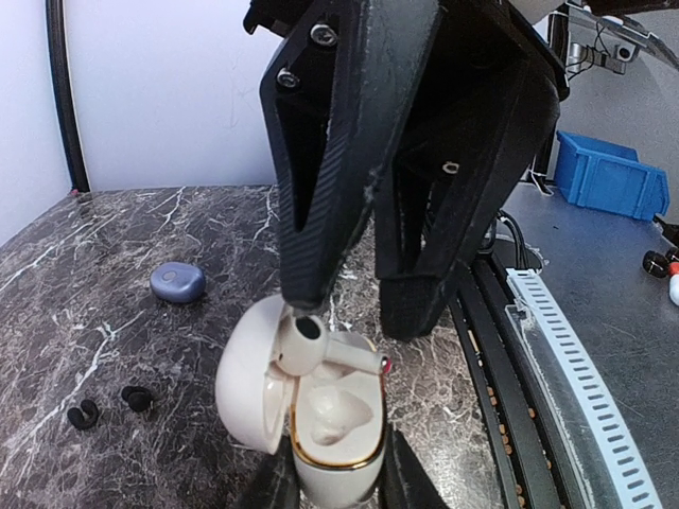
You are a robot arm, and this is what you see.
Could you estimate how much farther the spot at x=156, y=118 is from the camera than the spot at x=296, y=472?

23 inches

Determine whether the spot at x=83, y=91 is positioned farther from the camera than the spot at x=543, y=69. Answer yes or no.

yes

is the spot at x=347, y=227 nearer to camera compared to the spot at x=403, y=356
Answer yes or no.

yes

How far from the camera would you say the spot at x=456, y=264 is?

3 inches

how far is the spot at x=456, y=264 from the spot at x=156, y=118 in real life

29 inches

